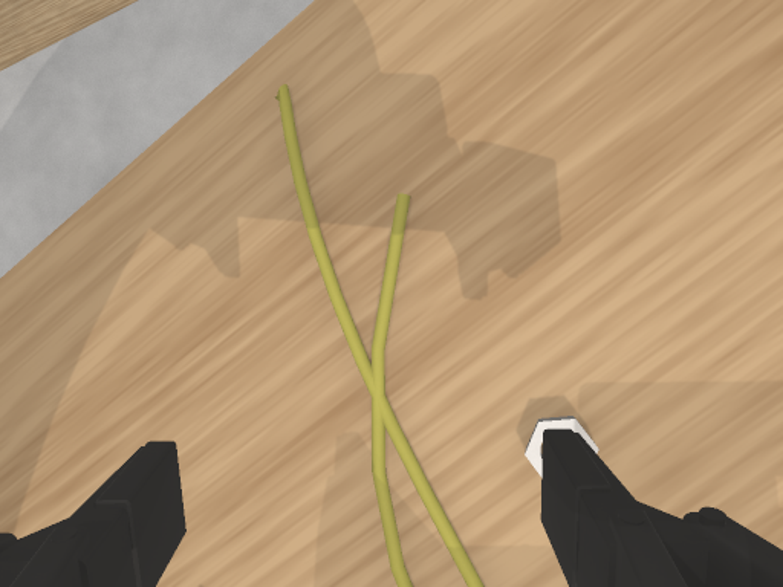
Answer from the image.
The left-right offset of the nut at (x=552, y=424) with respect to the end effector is 7.5 cm right.
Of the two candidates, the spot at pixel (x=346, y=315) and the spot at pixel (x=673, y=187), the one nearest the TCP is the spot at pixel (x=346, y=315).
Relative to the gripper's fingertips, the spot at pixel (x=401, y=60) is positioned 1.3 cm right, 13.2 cm up and 16.8 cm forward.
